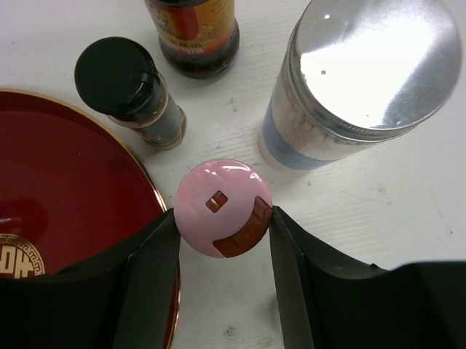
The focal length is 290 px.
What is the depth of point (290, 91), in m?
0.113
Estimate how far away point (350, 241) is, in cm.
23.6
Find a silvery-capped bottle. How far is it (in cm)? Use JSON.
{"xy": [371, 67], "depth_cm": 9.5}
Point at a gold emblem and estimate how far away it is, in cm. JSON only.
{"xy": [22, 262], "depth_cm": 23.2}
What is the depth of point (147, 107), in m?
0.159
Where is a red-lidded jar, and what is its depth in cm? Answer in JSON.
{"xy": [198, 29], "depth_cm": 17.8}
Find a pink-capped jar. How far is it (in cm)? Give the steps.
Pixel: (222, 203)
Opposite edges: (188, 243), (257, 173)
Size in pixels = sqrt((257 - 188)^2 + (243 - 173)^2) = 98 px
Real size: about 4.5 cm
Distance from the camera = focal length * real size / size in pixels = 290 * 4.5 / 98 = 13.3 cm
